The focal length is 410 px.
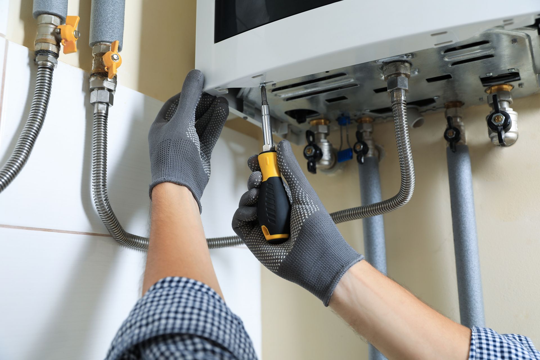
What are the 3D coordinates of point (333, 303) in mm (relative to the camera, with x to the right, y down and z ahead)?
(84, 162, 545)

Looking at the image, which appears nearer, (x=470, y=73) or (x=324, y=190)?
(x=470, y=73)

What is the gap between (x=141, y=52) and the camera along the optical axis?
0.77 meters

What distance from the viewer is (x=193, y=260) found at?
457 mm

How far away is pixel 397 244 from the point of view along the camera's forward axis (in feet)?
2.64

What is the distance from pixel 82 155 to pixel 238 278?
1.32ft

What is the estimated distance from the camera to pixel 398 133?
61cm

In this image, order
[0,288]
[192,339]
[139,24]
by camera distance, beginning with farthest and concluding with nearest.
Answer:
[139,24] > [0,288] > [192,339]

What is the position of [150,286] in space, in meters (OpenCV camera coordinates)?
(-0.12, 0.11, 0.42)

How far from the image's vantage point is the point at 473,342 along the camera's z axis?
1.59 feet

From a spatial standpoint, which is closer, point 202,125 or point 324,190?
point 202,125

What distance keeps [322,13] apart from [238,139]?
0.40m

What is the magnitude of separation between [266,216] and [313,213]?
0.06 meters

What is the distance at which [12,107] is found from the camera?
1.84ft

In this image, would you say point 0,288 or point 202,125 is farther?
point 202,125

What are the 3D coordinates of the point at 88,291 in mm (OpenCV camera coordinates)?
(-265, 163, 604)

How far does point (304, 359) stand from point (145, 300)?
1.84 feet

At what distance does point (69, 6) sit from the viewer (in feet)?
2.16

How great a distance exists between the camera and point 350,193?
87 cm

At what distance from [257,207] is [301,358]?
1.41 ft

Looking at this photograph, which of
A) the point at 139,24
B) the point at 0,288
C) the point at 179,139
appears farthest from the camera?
the point at 139,24

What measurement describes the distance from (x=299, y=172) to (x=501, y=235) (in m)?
0.38

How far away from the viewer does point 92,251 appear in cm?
62
